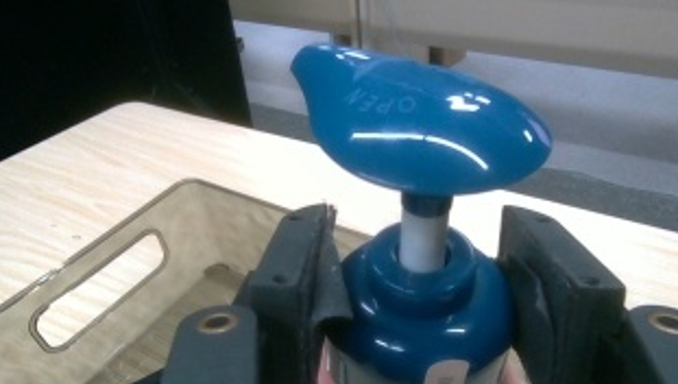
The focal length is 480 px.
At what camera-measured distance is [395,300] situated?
7.0 cm

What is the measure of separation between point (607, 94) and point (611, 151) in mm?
447

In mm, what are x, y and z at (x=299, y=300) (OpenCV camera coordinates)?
(-6, 16, 69)

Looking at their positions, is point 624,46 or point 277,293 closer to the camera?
point 277,293

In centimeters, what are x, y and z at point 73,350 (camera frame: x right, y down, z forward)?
(-14.8, 8.9, 27.0)

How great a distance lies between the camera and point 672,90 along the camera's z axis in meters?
1.88

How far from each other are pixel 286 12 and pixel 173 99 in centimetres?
56.0

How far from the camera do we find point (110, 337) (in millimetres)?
289

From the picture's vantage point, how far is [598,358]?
0.07 metres

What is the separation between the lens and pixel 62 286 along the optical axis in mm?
257

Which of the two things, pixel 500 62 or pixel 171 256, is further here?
pixel 500 62

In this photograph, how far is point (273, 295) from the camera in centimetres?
6.9

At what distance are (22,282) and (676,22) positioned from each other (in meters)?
1.46

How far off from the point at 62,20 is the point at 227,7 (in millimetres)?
411

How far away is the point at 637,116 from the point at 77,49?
1.86 metres

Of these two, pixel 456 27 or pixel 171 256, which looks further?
pixel 456 27

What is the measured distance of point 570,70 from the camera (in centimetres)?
209.3

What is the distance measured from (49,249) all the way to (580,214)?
42.4cm

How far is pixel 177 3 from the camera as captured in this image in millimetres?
1340

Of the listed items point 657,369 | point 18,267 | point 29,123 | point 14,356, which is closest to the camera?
point 657,369

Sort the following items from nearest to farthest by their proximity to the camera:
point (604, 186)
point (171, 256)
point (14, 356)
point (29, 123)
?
point (14, 356)
point (171, 256)
point (29, 123)
point (604, 186)

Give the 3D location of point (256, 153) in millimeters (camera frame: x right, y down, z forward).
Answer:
(-82, -38, 484)

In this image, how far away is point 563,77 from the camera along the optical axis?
204.6cm
